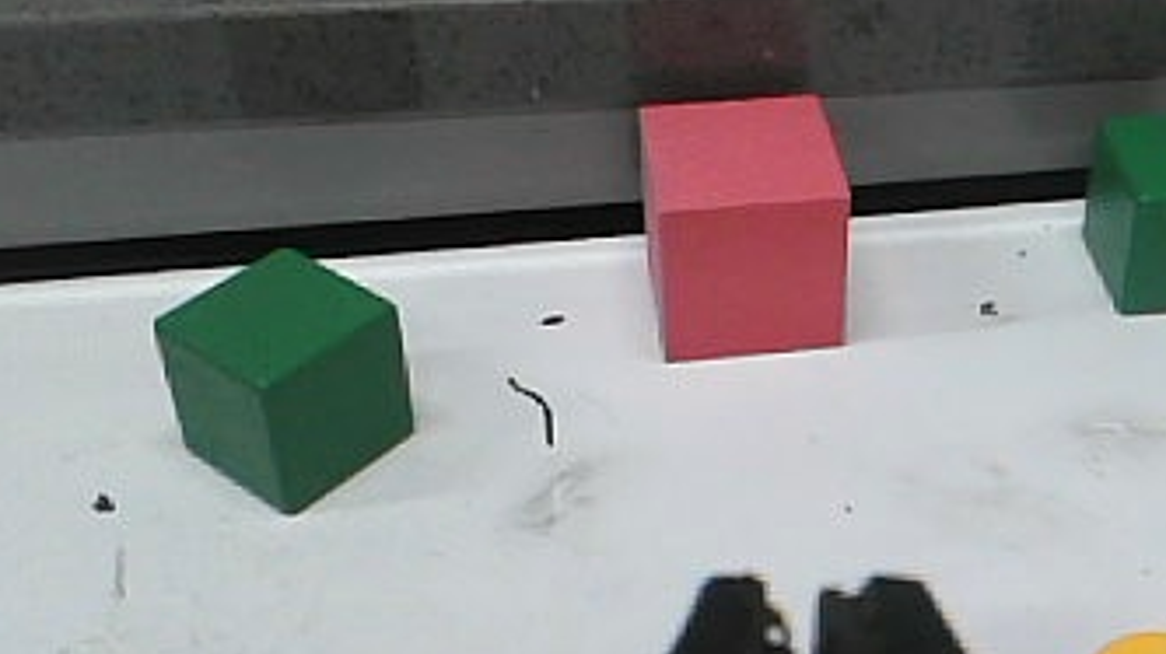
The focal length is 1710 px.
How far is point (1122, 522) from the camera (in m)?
0.500
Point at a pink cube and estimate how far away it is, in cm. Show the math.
Position in the image: (747, 204)
Edge pixels: (740, 103), (758, 350)
Span in the image = sqrt((758 - 740)^2 + (350 - 103)^2) = 248 px
True span ≈ 8.0 cm
Distance = focal length * true span / span in the image = 1710 * 8.0 / 248 = 55.2 cm
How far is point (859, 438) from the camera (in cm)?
52.4
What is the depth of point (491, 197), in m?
0.586
